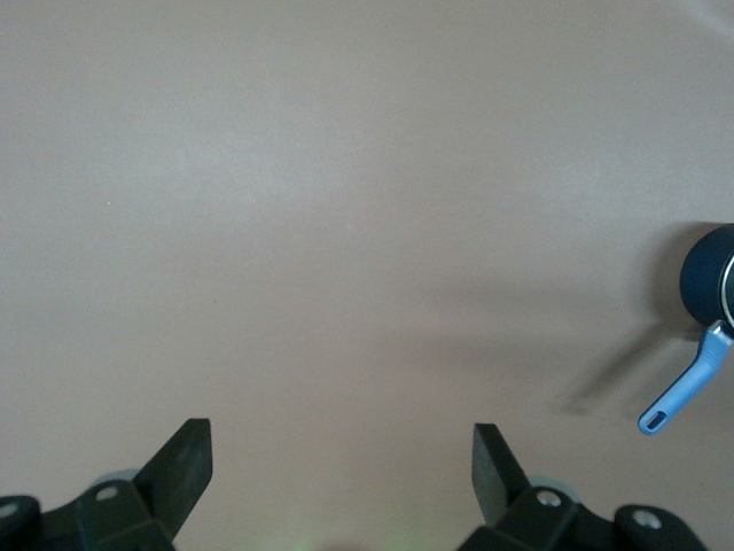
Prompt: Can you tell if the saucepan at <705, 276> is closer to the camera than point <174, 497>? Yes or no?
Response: no

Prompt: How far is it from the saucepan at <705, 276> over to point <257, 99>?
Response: 66.0 centimeters

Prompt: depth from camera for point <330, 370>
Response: 67.3 centimeters

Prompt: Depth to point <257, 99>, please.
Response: 61.9 centimeters

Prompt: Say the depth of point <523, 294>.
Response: 65.4 centimeters

